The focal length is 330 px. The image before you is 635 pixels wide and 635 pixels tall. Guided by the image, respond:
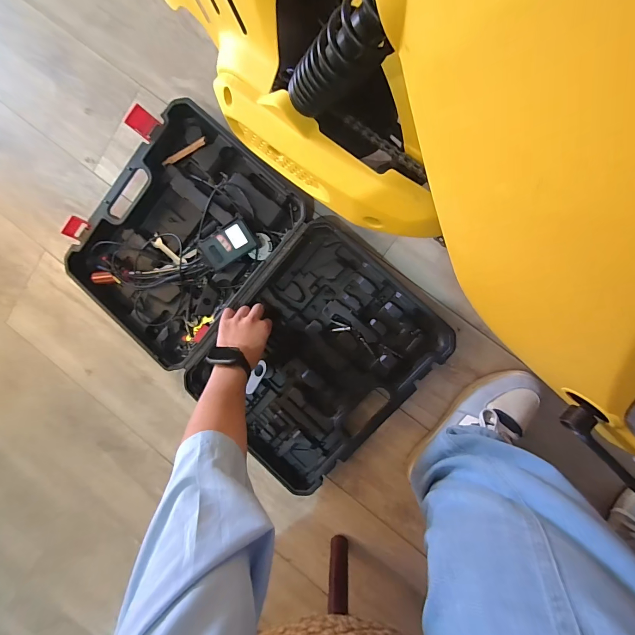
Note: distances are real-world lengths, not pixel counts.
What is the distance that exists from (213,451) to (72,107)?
79.0cm

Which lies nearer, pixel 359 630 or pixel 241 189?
pixel 359 630

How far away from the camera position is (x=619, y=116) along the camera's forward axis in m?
0.355

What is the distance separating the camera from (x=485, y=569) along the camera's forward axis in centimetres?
23.4

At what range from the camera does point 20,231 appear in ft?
2.399

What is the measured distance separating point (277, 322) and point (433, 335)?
11.26 inches

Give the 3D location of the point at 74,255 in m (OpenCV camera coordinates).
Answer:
(-0.495, -0.127, 0.672)

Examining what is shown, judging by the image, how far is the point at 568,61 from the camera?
0.397m

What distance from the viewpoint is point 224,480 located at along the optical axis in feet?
0.963

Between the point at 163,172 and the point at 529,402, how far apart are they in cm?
77.9

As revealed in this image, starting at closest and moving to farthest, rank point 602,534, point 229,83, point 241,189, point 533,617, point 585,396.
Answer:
point 533,617 < point 602,534 < point 585,396 < point 229,83 < point 241,189

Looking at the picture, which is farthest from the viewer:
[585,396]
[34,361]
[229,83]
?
[34,361]

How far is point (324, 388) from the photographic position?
618 mm

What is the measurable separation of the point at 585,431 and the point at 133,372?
0.773 m

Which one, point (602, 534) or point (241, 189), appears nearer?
point (602, 534)

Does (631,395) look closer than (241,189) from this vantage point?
Yes

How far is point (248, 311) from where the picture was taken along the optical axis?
582mm

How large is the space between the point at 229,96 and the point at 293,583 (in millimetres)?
863

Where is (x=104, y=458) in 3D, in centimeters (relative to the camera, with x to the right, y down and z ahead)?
(-48.0, 31.9, 74.5)

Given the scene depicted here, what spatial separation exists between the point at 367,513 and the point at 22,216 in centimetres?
96.3

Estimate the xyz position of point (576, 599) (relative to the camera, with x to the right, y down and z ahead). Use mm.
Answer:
(148, 161, 189)

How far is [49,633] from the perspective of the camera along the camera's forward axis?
78.4 centimetres

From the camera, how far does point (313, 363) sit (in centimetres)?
63.3
